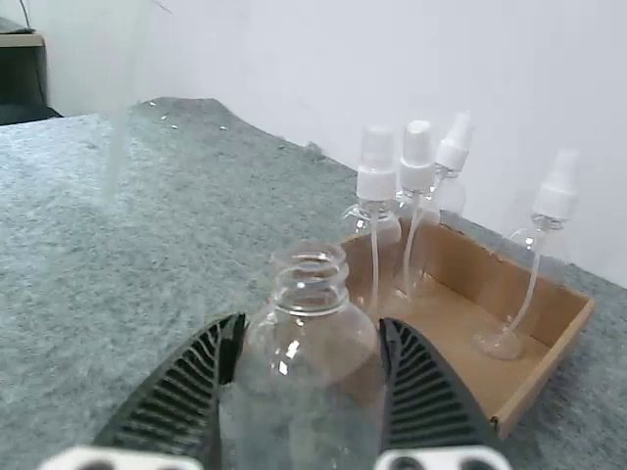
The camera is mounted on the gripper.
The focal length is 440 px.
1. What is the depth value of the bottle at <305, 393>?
The estimated depth of the bottle at <305, 393> from the camera is 10.9 centimetres.
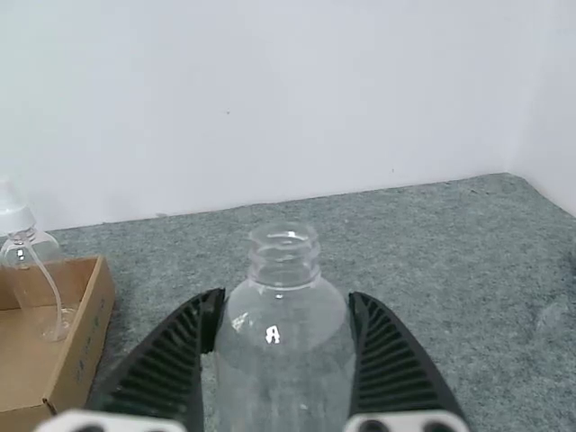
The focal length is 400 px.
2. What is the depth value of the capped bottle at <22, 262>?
The estimated depth of the capped bottle at <22, 262> from the camera is 31.4 centimetres.
